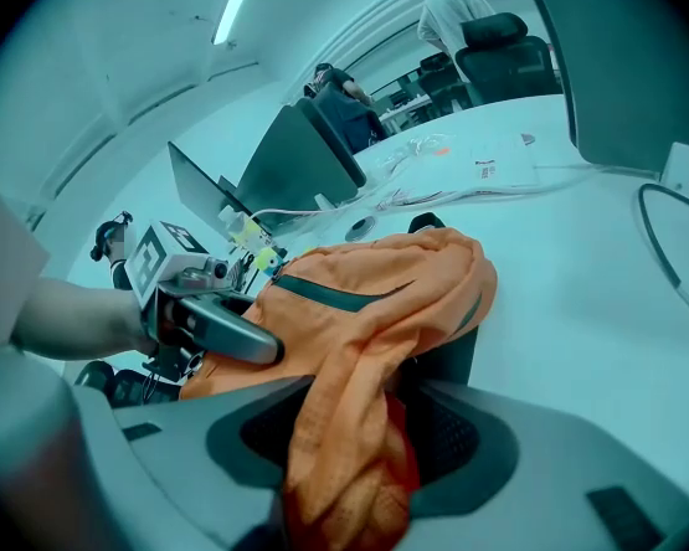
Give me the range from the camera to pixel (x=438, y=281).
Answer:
about 8.2 cm
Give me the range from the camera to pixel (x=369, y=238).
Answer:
about 28.7 cm
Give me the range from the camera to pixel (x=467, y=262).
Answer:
about 8.7 cm
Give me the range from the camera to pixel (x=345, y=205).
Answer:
about 44.3 cm
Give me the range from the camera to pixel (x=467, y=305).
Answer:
about 7.9 cm
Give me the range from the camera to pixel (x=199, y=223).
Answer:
about 205.9 cm
